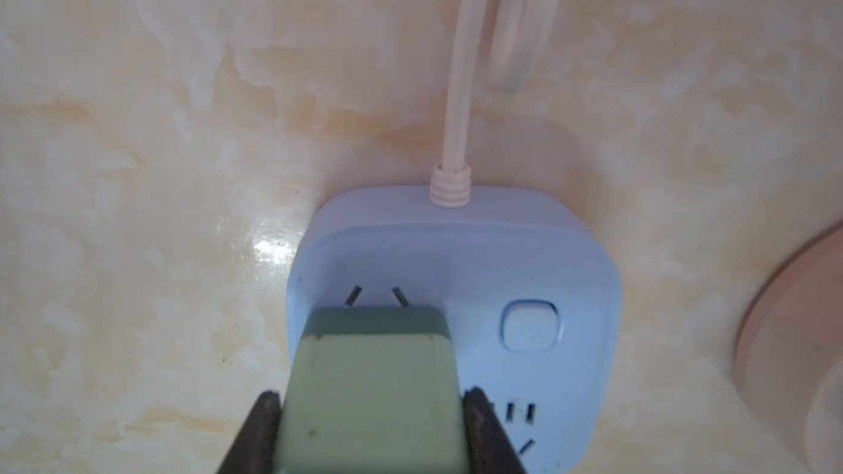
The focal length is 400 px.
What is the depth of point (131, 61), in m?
0.122
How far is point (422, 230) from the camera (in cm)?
10.8
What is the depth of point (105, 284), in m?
0.154
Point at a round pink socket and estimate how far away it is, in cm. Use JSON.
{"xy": [823, 355], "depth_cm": 12.0}
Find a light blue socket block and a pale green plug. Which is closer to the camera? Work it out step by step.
Light blue socket block: at (481, 250), depth ≈ 10.7 cm
Pale green plug: at (376, 405), depth ≈ 8.4 cm
Compare the depths: 8.4 < 10.7
Answer: pale green plug
